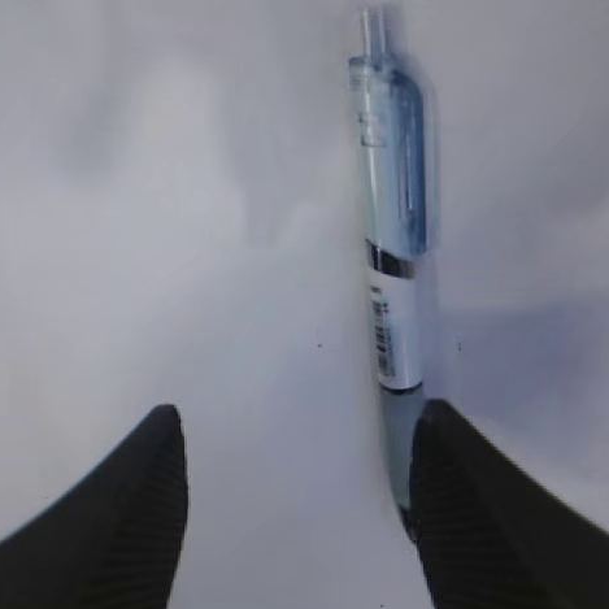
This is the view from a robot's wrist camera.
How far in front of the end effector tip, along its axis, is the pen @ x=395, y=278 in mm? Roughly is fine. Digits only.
42

